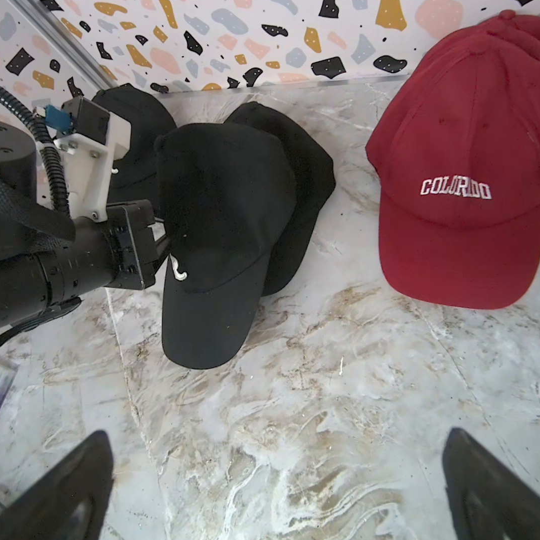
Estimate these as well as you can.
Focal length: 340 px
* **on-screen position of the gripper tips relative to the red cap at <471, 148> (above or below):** Below.
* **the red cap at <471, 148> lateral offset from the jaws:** Right: 7.1 inches.
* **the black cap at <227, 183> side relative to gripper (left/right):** Left.
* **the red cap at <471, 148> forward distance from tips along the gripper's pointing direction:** 10.5 inches.
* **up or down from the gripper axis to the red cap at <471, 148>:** Up.
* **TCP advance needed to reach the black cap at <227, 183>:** 10.9 inches.
